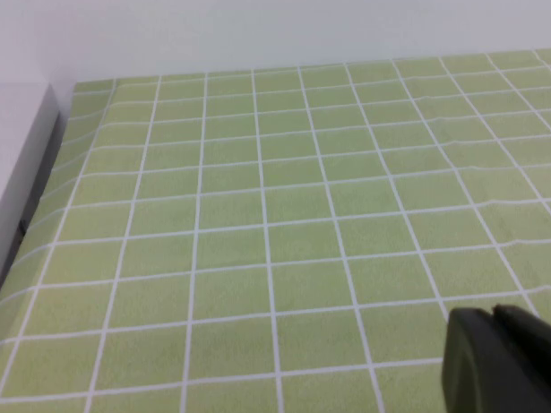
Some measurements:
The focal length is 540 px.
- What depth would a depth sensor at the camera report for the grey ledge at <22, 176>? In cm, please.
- Around 52.0cm
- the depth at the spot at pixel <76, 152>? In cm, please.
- Around 52.3cm
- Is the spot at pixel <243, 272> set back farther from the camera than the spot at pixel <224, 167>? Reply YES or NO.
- NO
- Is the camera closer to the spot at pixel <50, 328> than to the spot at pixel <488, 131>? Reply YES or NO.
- YES
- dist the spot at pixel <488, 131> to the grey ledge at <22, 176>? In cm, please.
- Around 43.4cm
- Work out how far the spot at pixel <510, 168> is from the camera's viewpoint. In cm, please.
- Around 45.1cm
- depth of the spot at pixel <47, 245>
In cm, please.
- Around 41.7cm
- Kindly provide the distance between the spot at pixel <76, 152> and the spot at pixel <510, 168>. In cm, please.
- Around 38.9cm
